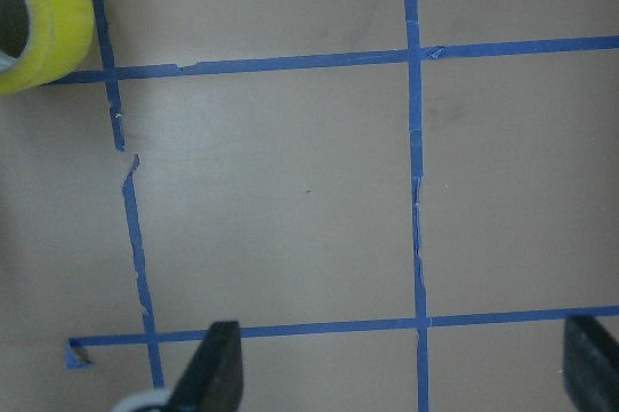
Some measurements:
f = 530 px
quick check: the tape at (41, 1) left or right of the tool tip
left
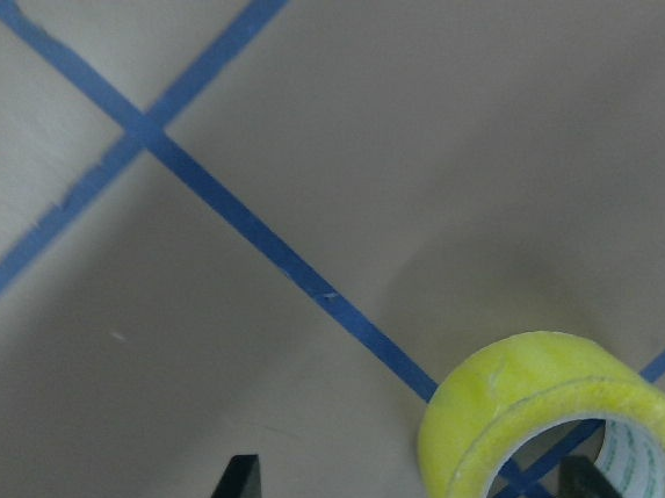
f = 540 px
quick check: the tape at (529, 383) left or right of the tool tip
right
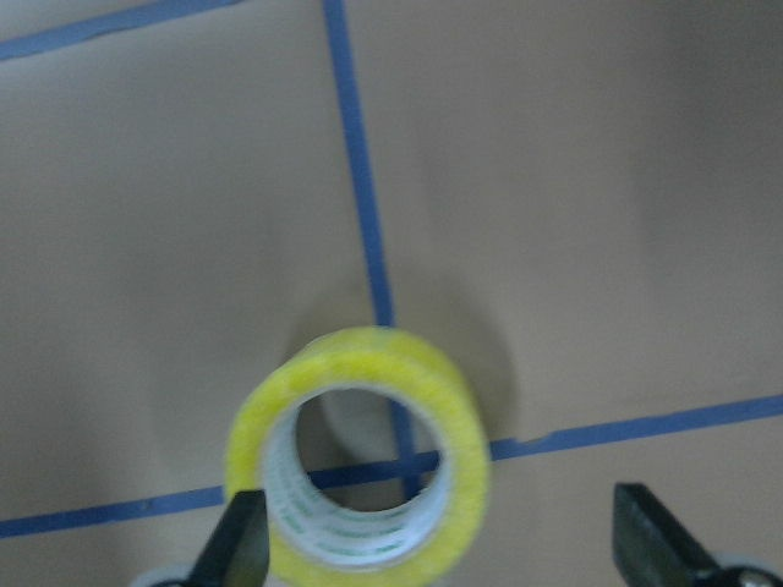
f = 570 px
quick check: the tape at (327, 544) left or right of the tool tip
left
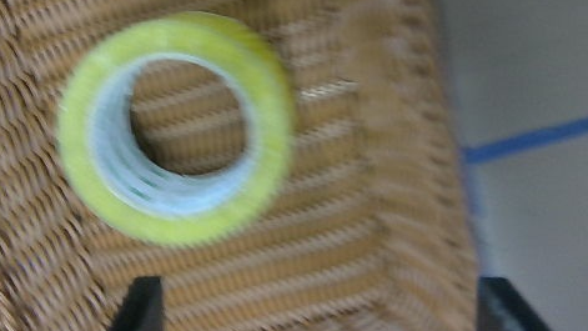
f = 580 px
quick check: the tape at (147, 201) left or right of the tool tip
left
